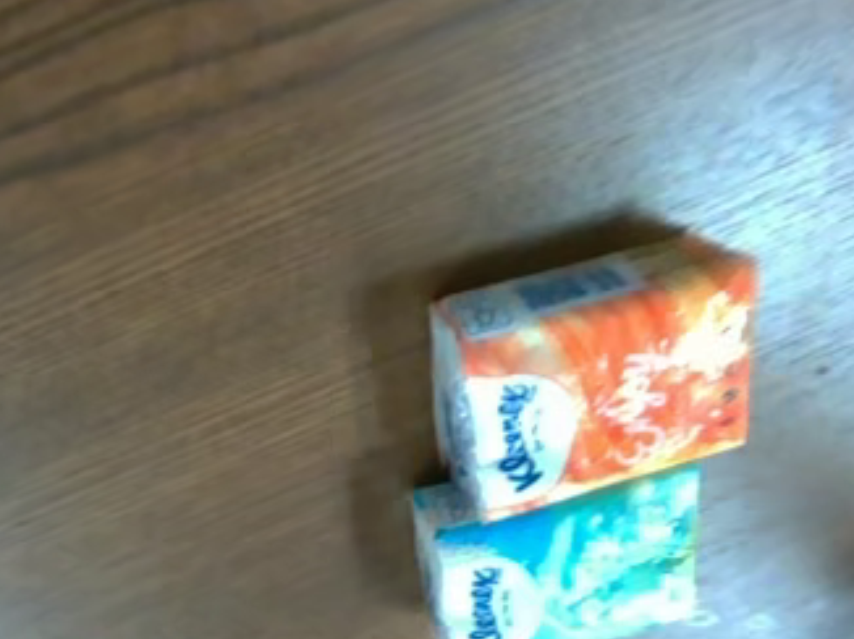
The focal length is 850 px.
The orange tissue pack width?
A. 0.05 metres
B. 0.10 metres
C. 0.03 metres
A
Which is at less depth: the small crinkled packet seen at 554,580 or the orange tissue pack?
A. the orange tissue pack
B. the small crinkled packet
A
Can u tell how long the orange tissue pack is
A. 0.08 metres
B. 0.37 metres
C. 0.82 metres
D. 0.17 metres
A
